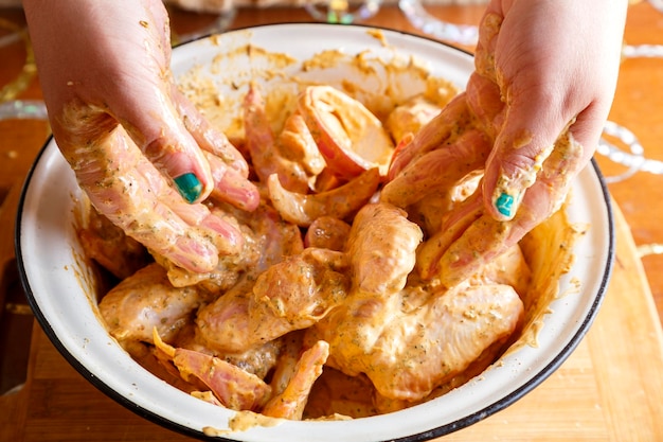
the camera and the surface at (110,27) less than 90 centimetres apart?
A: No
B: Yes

B: Yes

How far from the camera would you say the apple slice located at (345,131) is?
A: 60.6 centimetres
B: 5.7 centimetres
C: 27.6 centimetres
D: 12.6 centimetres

A: 60.6 centimetres

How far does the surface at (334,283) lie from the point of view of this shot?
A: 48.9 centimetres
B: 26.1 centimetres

A: 48.9 centimetres

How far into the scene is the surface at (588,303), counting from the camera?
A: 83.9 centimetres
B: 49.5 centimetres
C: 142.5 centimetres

B: 49.5 centimetres

